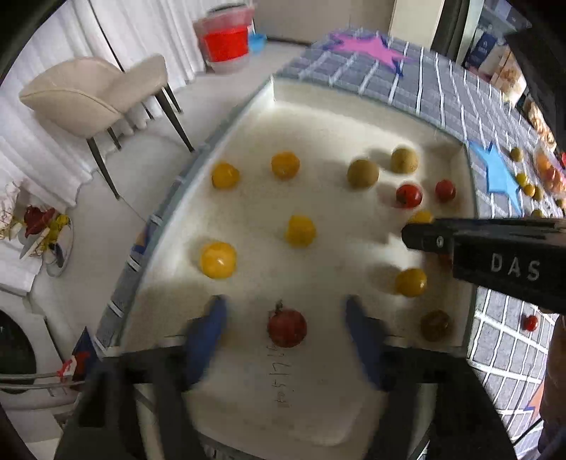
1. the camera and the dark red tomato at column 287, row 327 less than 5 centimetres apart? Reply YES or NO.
NO
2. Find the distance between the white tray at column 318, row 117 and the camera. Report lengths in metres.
About 0.193 metres
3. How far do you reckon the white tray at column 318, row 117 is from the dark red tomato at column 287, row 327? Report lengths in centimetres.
About 19.3 centimetres
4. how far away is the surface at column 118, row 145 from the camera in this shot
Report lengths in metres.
About 0.954 metres
